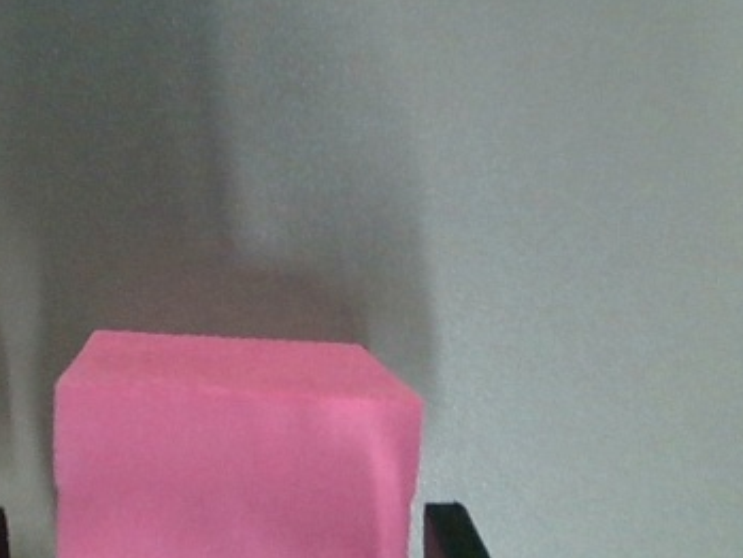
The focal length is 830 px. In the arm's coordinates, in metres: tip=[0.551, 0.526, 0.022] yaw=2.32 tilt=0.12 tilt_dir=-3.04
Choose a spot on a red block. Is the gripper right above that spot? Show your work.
Red block: pixel (230, 531)
Where the gripper would land: (216, 524)
Error right in the picture ≈ 0.002 m
Error up in the picture ≈ 0.014 m
Picture right, in the arm's axes = (cos(yaw), sin(yaw)) = (cos(2.32), sin(2.32)) = (-0.681, 0.732)
Picture up, in the arm's axes = (-sin(yaw), cos(yaw)) = (-0.732, -0.681)
Move = error right × picture right + error up × picture up = 0.002 × (-0.681, 0.732) + 0.014 × (-0.732, -0.681) = (-0.012, -0.008) m
Goal = tip + move = (0.551, 0.526) + (-0.012, -0.008) = (0.539, 0.518) m
Distance to move = √((-0.012)² + (-0.008)²) = 0.014 m
Lined up (within 0.02 m)? 0.014 < 0.02, so yes
